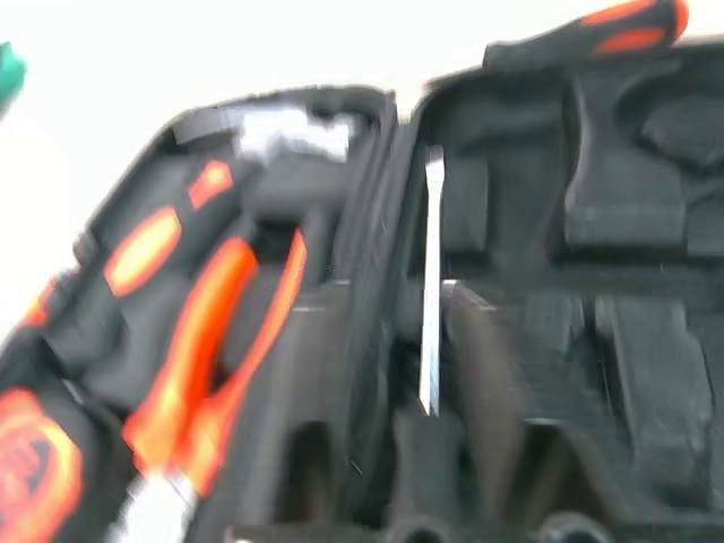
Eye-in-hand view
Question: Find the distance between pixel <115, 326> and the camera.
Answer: I'd estimate 6.4 inches.

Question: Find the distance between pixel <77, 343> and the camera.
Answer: I'd estimate 6.4 inches.

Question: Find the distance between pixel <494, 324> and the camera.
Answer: I'd estimate 3.1 inches.

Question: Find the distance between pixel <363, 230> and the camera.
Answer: I'd estimate 6.2 inches.

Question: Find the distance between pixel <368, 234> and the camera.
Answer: I'd estimate 6.1 inches.

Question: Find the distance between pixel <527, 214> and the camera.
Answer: I'd estimate 6.3 inches.

